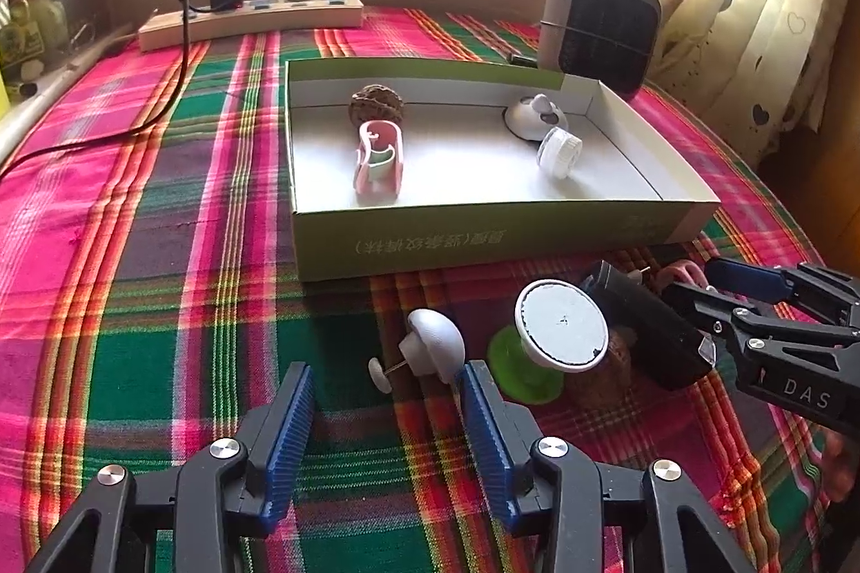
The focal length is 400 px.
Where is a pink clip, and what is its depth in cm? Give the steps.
Position in the image: (380, 153)
Edges: (357, 155), (402, 160)
Size in pixels = √((402 - 357)² + (160 - 155)²) = 45 px
Physical size ≈ 2.2 cm
Depth = focal length · physical size / size in pixels = 400 · 2.2 / 45 = 19.6 cm
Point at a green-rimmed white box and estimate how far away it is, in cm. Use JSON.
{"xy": [624, 176], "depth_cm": 23.1}
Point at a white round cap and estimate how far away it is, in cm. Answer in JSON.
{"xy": [563, 330], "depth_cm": 11.2}
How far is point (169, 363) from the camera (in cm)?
12.4
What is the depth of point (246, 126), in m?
0.223
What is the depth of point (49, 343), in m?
0.119
